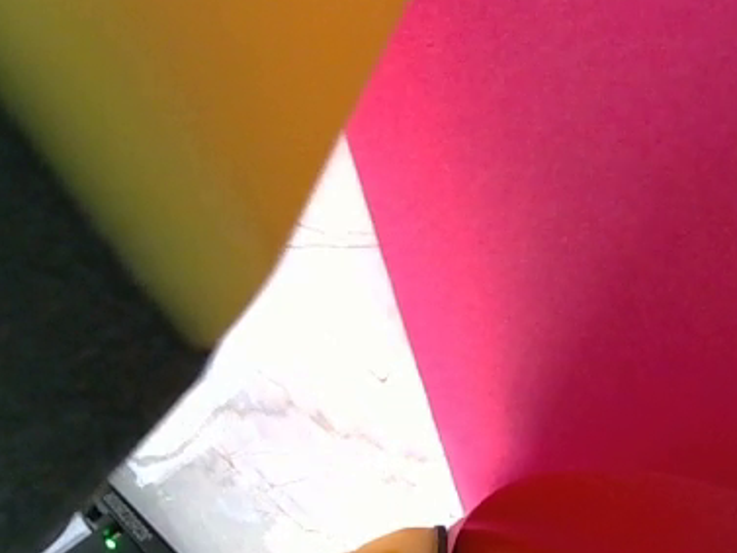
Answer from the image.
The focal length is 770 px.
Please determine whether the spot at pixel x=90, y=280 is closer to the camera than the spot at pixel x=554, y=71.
yes
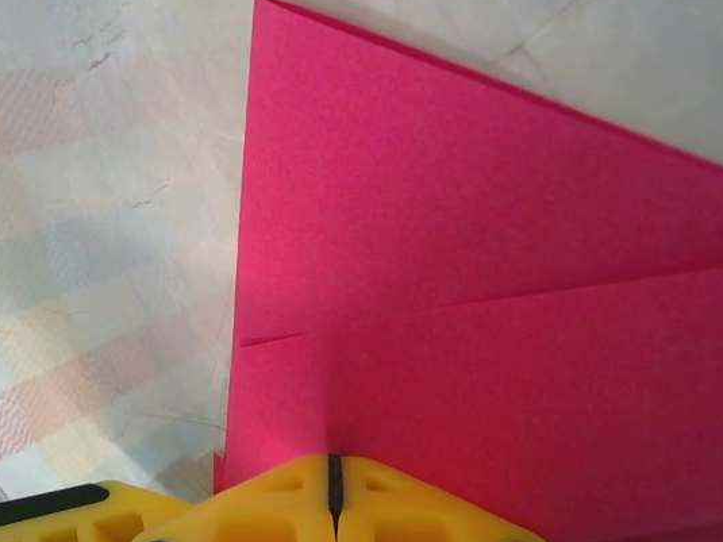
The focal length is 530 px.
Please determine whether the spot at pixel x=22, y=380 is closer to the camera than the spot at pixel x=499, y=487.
no
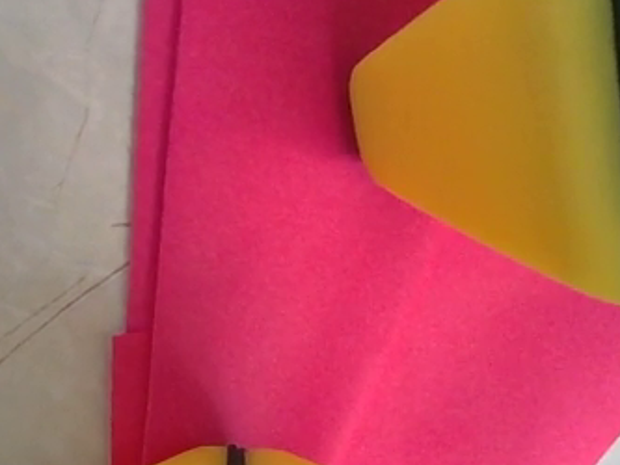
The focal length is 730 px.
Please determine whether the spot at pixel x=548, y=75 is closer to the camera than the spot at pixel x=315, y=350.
yes
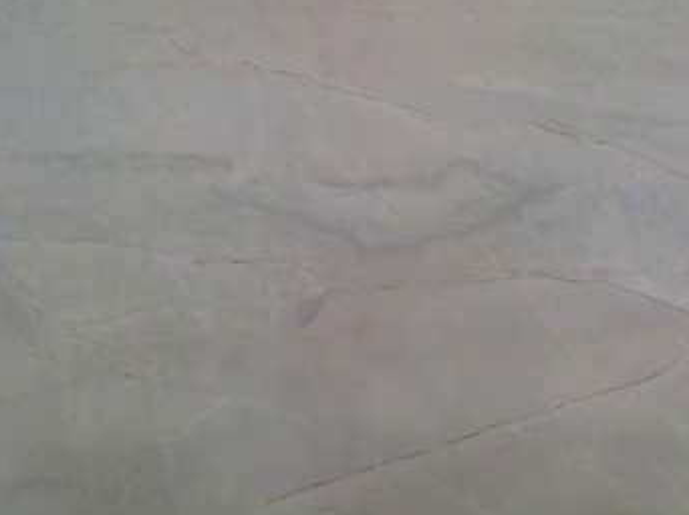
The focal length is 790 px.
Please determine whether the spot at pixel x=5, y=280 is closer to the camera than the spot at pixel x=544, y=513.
no
